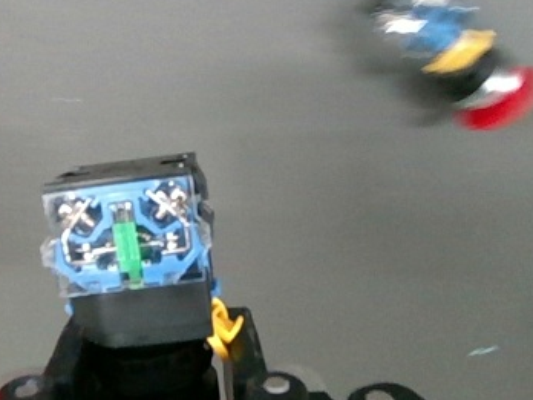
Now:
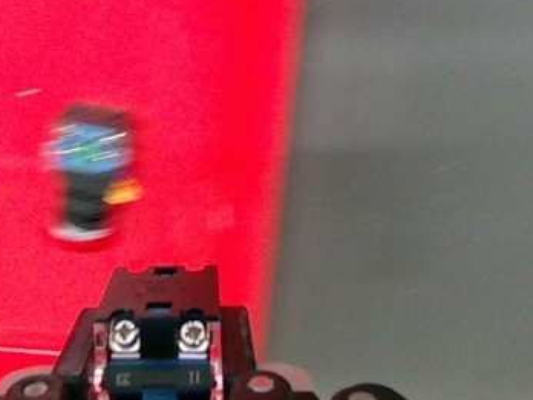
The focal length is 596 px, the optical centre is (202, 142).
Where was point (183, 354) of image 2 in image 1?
moved
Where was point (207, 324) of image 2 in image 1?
moved
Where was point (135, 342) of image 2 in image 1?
moved
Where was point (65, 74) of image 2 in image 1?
out of view
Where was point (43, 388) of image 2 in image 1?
on the gripper
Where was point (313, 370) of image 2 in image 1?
out of view
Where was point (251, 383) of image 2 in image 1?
on the gripper
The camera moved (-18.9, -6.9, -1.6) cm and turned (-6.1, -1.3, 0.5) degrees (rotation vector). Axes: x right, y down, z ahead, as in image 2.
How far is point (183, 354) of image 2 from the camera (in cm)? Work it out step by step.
Same point in image 1: it moved, so can't triangulate
Estimated depth ≈ 12.1 cm
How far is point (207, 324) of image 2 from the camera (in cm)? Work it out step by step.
Same point in image 1: it moved, so can't triangulate
Estimated depth ≈ 12.4 cm
